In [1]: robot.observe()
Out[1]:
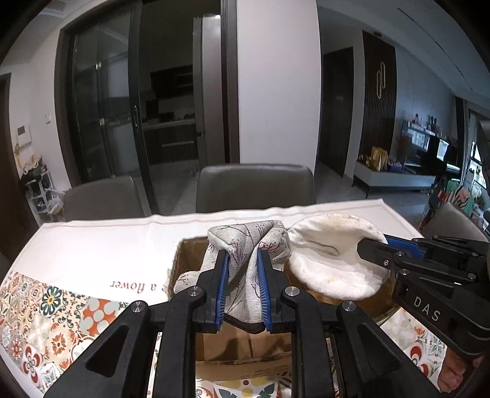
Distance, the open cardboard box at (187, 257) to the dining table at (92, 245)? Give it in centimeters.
40.5

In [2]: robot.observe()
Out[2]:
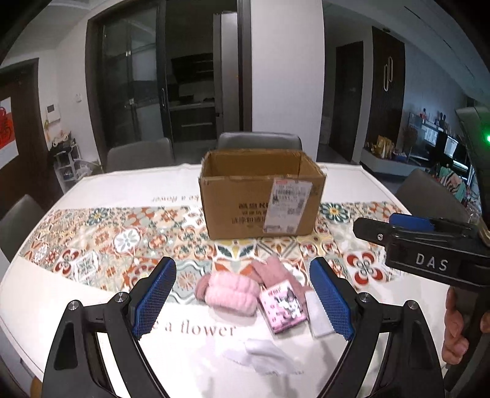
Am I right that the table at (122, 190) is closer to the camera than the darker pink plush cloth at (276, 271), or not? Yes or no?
no

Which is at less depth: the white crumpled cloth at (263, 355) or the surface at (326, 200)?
white crumpled cloth at (263, 355)

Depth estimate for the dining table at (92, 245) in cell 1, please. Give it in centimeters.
40.2

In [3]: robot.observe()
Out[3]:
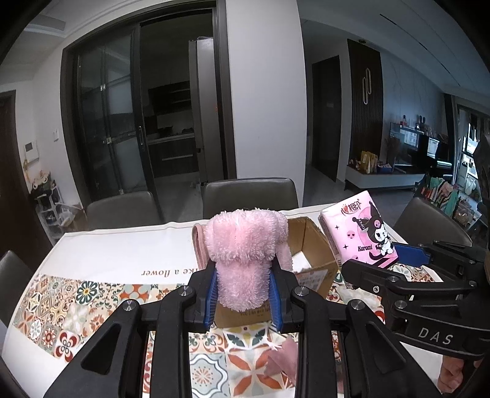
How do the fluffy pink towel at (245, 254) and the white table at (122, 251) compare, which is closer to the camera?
fluffy pink towel

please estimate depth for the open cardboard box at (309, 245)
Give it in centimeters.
39.2

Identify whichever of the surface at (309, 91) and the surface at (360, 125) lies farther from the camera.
surface at (309, 91)

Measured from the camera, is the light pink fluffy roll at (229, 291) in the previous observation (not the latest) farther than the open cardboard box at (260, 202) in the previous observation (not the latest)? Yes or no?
no

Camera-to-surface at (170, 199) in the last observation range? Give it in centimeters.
249.7

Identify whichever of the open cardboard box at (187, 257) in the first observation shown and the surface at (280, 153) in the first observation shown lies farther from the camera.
surface at (280, 153) in the first observation shown

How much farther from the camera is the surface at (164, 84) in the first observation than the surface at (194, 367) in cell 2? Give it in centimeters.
236.7

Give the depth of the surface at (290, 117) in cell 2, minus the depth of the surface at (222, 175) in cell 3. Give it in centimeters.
-23.9

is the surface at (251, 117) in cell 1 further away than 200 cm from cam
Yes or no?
no

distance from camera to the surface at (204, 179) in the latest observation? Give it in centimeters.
173.4

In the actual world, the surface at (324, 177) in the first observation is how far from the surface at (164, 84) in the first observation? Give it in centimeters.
310.1

